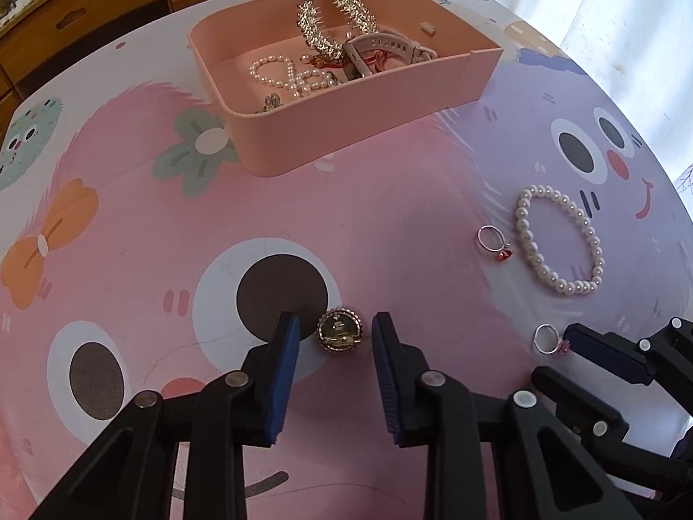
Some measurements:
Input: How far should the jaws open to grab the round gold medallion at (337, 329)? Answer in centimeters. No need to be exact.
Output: Approximately 2 cm.
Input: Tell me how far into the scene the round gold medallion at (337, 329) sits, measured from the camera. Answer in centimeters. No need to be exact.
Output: Approximately 13 cm.
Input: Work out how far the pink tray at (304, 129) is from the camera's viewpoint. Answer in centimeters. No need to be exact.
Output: Approximately 14 cm.
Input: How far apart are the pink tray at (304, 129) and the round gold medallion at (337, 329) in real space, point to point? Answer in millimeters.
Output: Approximately 93 mm.
